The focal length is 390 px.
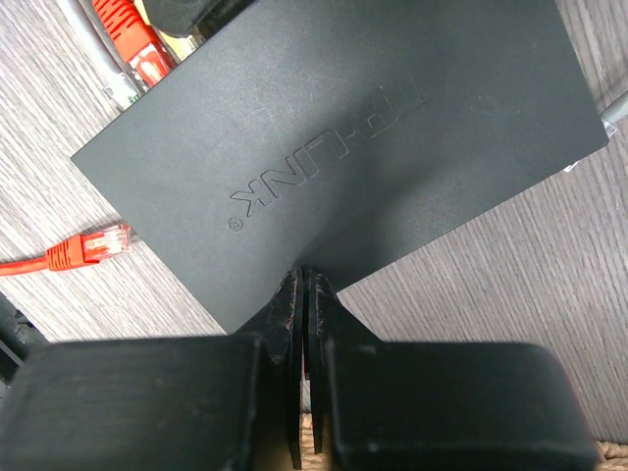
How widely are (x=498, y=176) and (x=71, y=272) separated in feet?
0.64

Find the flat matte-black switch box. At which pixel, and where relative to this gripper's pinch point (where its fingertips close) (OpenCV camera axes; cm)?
(343, 148), offset (1.3, -4.8, -1.6)

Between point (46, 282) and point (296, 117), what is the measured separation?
0.15 m

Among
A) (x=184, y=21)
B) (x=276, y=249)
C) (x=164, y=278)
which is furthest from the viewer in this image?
(x=164, y=278)

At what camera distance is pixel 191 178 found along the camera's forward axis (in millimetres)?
141

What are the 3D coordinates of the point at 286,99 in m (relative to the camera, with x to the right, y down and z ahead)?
(-0.010, -0.045, 0.128)

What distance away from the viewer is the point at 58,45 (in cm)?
14.8

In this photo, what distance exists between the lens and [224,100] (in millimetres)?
129

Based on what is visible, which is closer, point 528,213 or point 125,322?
point 528,213

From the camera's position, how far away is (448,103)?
124 mm

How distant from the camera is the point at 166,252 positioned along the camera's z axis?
154 millimetres

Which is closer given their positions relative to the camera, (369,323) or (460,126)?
(460,126)

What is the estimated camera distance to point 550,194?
0.17 m

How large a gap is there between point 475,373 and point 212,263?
134 mm

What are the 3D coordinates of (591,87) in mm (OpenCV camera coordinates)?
(108, -58, 149)

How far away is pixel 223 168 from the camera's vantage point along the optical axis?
139mm

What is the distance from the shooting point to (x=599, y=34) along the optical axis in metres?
0.14

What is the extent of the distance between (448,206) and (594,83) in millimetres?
78
